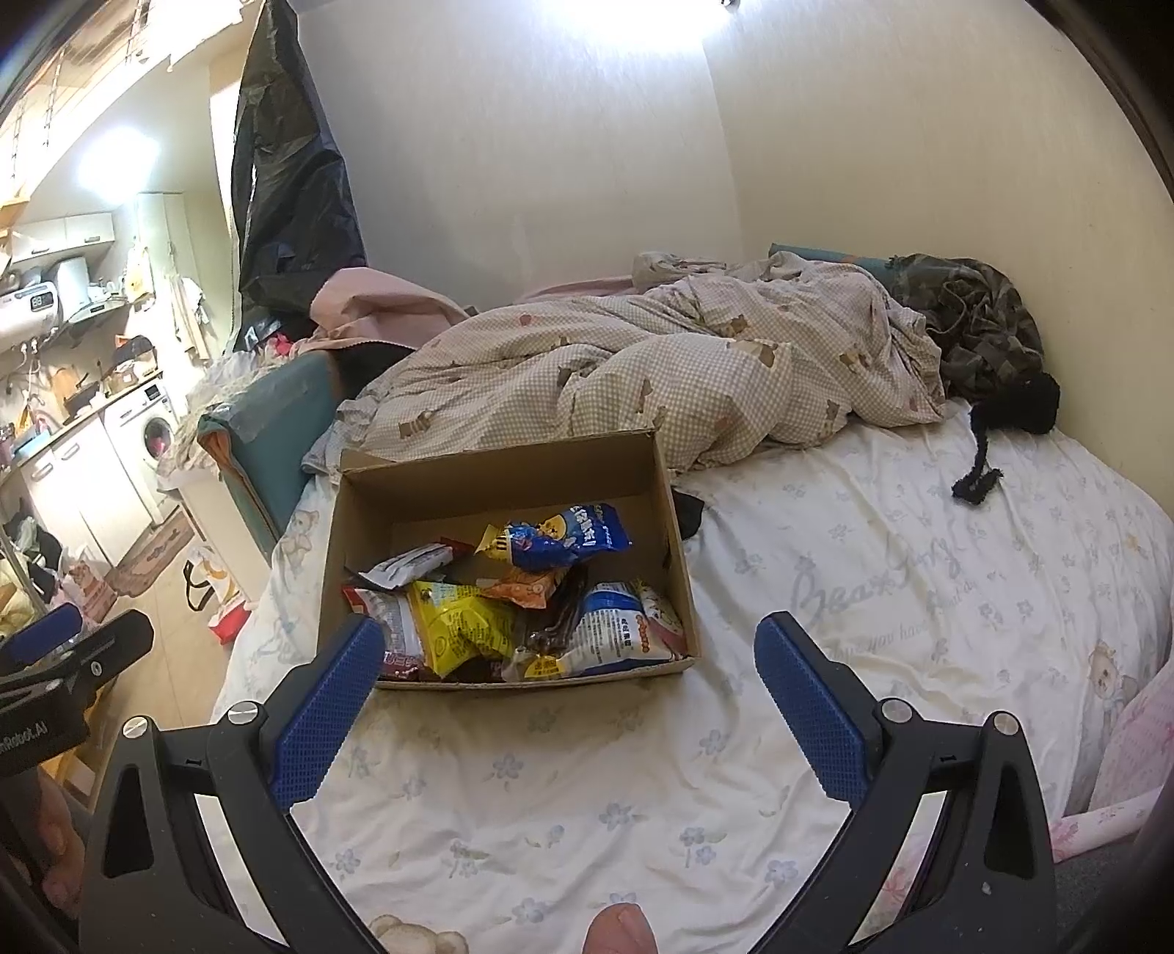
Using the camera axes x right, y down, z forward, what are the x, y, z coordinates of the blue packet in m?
(0.003, 0.036, 0.351)
